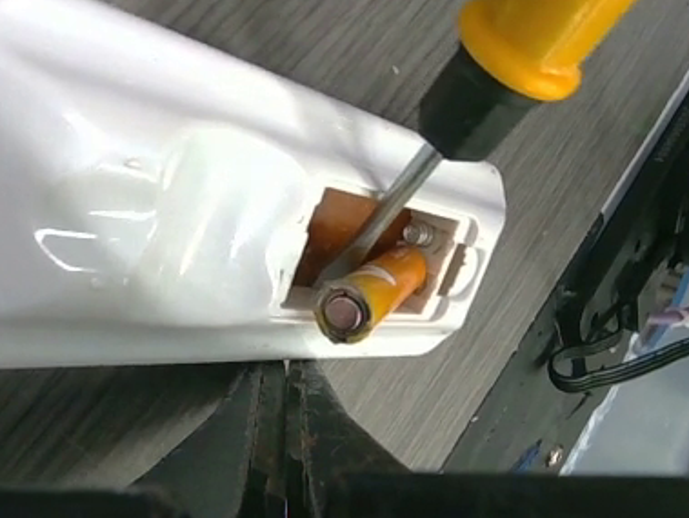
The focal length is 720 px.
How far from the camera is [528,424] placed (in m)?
0.29

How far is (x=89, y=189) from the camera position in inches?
3.37

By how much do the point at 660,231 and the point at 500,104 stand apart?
0.24 metres

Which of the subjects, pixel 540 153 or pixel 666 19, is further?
pixel 666 19

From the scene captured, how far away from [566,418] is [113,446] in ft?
0.78

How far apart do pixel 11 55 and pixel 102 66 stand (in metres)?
0.01

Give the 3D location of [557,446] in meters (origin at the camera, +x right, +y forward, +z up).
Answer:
(0.092, 0.313, -0.081)

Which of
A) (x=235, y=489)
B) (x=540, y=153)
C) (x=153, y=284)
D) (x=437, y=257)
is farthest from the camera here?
(x=540, y=153)

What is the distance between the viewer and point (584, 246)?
11.11 inches

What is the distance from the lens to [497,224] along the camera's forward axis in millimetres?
162

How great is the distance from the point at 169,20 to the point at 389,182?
47 mm

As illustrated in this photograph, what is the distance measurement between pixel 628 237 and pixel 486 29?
0.22 metres

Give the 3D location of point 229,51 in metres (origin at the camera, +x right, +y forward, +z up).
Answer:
(-0.020, 0.122, 0.036)

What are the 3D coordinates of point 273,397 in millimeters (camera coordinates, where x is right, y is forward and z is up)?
(-11, 111, -22)

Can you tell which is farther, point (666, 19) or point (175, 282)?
point (666, 19)

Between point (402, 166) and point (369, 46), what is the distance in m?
0.03

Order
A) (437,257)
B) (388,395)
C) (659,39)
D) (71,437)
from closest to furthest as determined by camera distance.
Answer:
(71,437) → (437,257) → (388,395) → (659,39)

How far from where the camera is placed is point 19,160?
0.08 metres

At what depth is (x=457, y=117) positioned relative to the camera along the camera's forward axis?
0.10 m

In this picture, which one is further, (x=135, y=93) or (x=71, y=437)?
(x=71, y=437)

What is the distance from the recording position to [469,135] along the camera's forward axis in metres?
0.10

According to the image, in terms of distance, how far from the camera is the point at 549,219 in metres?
0.25

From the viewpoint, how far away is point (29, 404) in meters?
0.11
